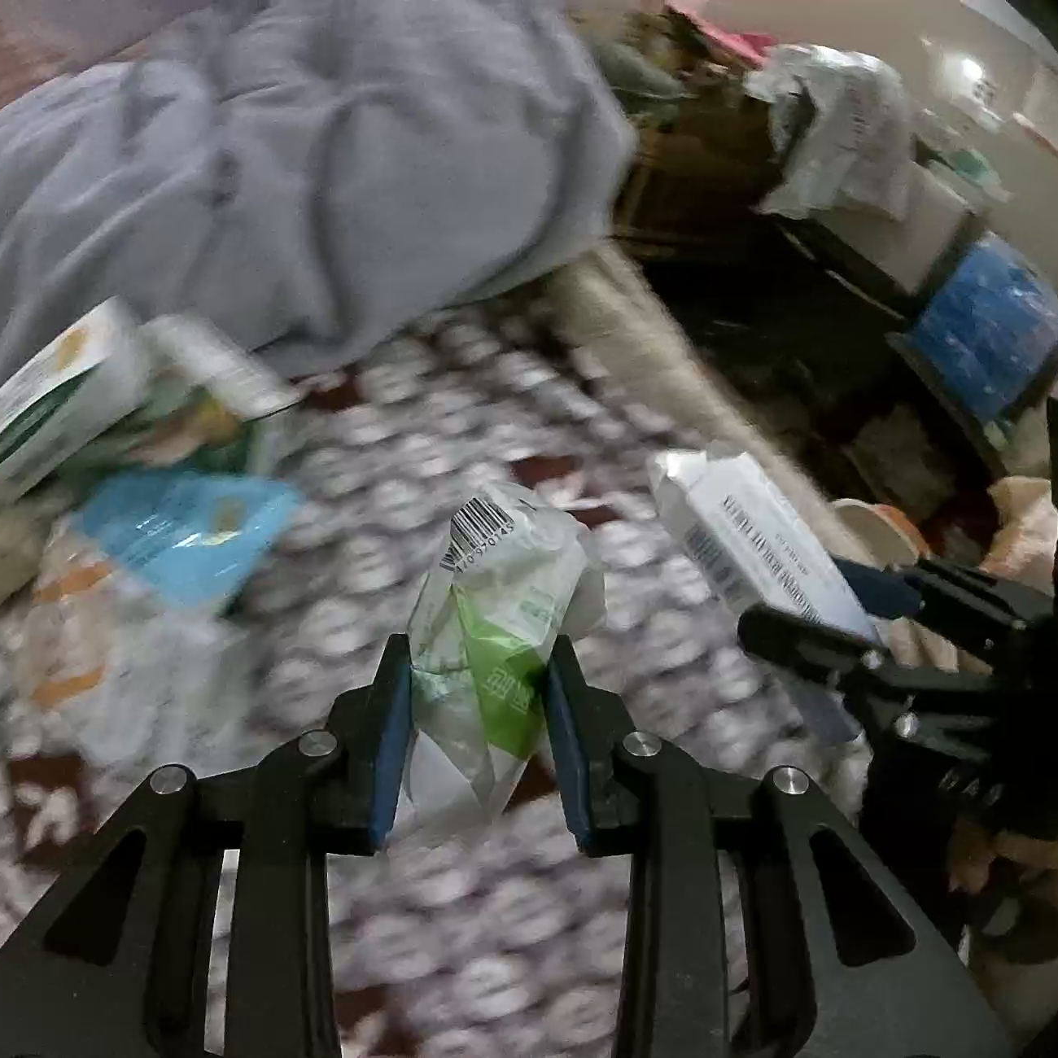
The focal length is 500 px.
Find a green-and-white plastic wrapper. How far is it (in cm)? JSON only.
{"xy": [513, 578], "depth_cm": 11.9}
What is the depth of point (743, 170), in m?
0.932
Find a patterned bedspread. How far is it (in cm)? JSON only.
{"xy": [486, 942], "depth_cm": 13.7}
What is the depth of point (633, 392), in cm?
28.3
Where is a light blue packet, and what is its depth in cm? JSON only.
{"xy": [192, 534], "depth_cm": 19.7}
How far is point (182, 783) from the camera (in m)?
0.064
